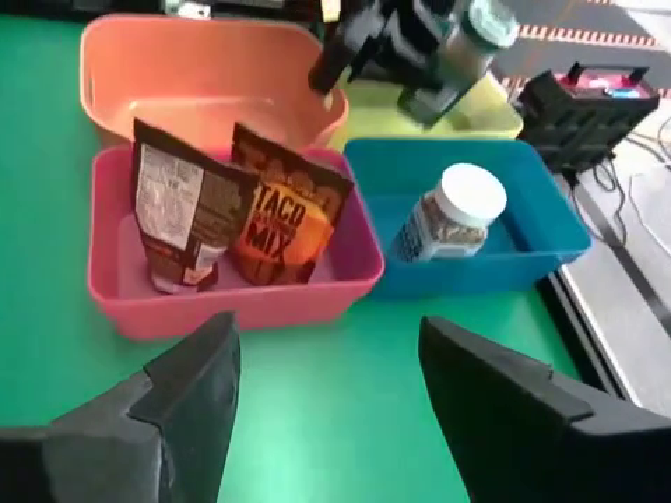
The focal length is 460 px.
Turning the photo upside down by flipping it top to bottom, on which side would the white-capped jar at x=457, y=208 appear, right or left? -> Right.
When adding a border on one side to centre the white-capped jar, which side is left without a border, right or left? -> Left.
